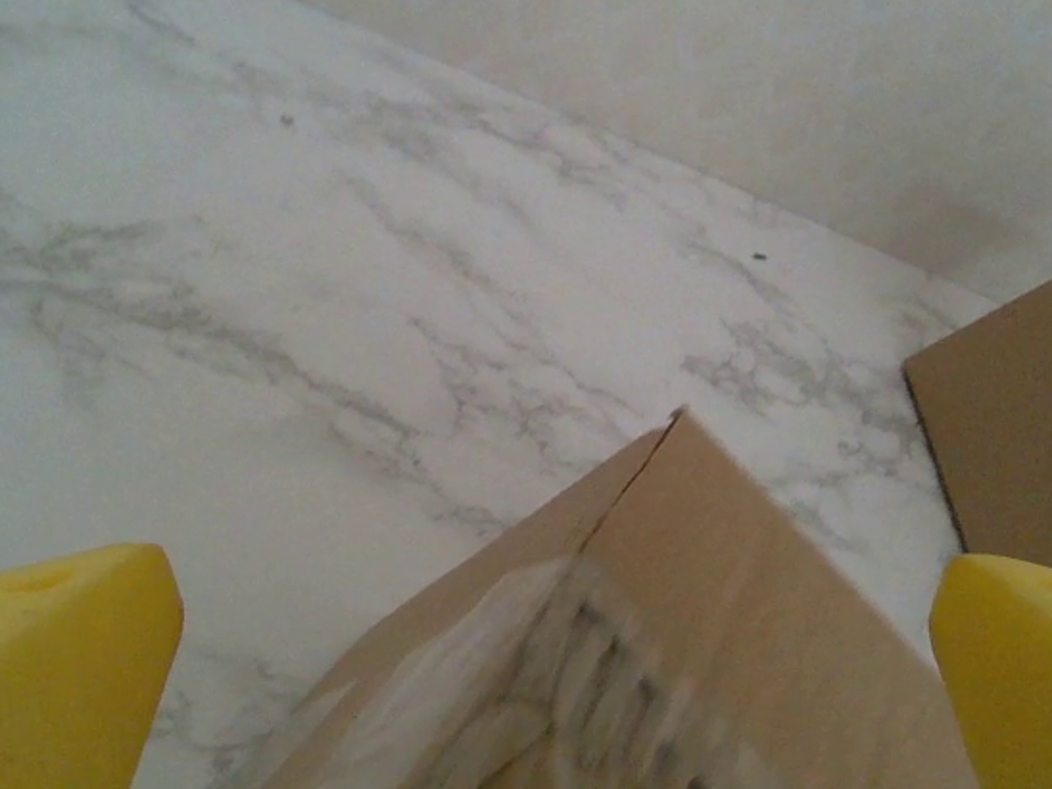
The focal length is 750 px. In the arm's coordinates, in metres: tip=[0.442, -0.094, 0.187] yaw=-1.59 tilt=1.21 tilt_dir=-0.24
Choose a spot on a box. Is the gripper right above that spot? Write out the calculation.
Box: at (651, 651)
Where the gripper would land: (515, 612)
Gap right in the image ≈ 0.021 m
Gap up in the image ≈ -0.003 m
Image right, in the arm's axes = (cos(yaw), sin(yaw)) = (cos(-1.59), sin(-1.59)) = (-0.019, -1.000)
Image up, in the arm's axes = (-sin(yaw), cos(yaw)) = (1.000, -0.019)
Move = gap right × image right + gap up × image up = 0.021 × (-0.019, -1.000) + (-0.003) × (1.000, -0.019) = (-0.003, -0.021) m
New position = tip + move = (0.442, -0.094) + (-0.003, -0.021) = (0.439, -0.115) m
Distance to move = √((-0.003)² + (-0.021)²) = 0.021 m
Lined up (within 0.02 m)? 0.021 ≥ 0.02, so no
